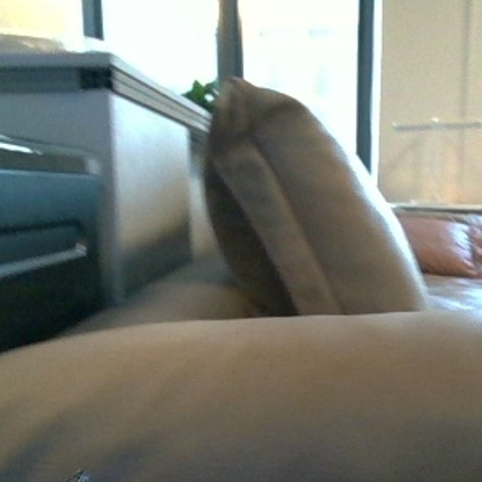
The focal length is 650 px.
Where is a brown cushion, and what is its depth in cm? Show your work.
Location: (314, 242)
Edges: (222, 252), (366, 172)
Apparent span = sqrt((366 - 222)^2 + (252 - 172)^2) = 165 px
True span ≈ 16.3 cm
Depth = focal length * true span / apparent span = 650 * 16.3 / 165 = 64.2 cm
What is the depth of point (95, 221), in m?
0.718
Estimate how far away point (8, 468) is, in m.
0.287
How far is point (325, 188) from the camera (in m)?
0.593
